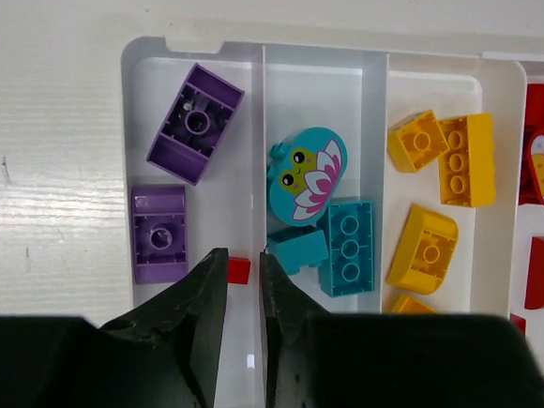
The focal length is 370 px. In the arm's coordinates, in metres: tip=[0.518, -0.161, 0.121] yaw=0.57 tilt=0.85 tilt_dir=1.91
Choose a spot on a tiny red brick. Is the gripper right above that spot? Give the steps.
Tiny red brick: pixel (240, 265)
Where the gripper would land: (210, 233)
Offset right in the picture: about 0.019 m
Offset up in the picture: about -0.022 m
Picture right, in the arm's axes = (cos(yaw), sin(yaw)) = (cos(0.57), sin(0.57)) = (0.842, 0.540)
Picture up, in the arm's axes = (-sin(yaw), cos(yaw)) = (-0.540, 0.842)
Move = offset right * picture right + offset up * picture up = 0.019 * (0.842, 0.540) + (-0.022) * (-0.540, 0.842) = (0.028, -0.008) m
Goal = tip + move = (0.518, -0.161) + (0.028, -0.008) = (0.546, -0.169) m
Distance to move = sqrt(0.028^2 + (-0.008)^2) = 0.029 m
Lined up (within 0.02 m)? 0.029 >= 0.02, so no
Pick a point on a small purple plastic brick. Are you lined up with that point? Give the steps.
Small purple plastic brick: pixel (198, 118)
Where the gripper would land: (210, 233)
Offset right in the picture: about -0.011 m
Offset up in the picture: about 0.068 m
Picture right, in the arm's axes = (cos(yaw), sin(yaw)) = (cos(0.57), sin(0.57)) = (0.842, 0.540)
Picture up, in the arm's axes = (-sin(yaw), cos(yaw)) = (-0.540, 0.842)
Move = offset right * picture right + offset up * picture up = -0.011 * (0.842, 0.540) + 0.068 * (-0.540, 0.842) = (-0.046, 0.051) m
Goal = tip + move = (0.518, -0.161) + (-0.046, 0.051) = (0.472, -0.110) m
Distance to move = sqrt((-0.046)^2 + 0.051^2) = 0.069 m
Lined up (within 0.02 m)? 0.069 >= 0.02, so no
